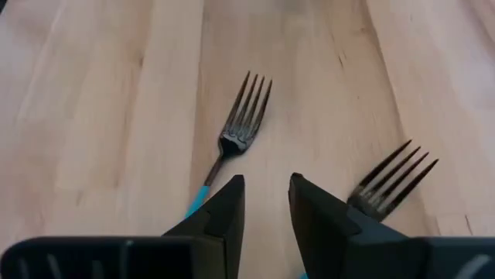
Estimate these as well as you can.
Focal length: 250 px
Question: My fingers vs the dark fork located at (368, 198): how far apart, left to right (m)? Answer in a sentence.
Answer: The horizontal offset in the image from the tool tip to the dark fork located at (368, 198) is 0.060 metres right.

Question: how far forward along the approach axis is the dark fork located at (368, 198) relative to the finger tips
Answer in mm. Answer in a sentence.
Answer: The remaining forward travel before the fingers are even with the dark fork located at (368, 198) is 28 millimetres.

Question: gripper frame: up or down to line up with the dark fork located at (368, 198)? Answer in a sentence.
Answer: In the gripper's frame, pointing straight at the dark fork located at (368, 198) requires the gripper to move down.

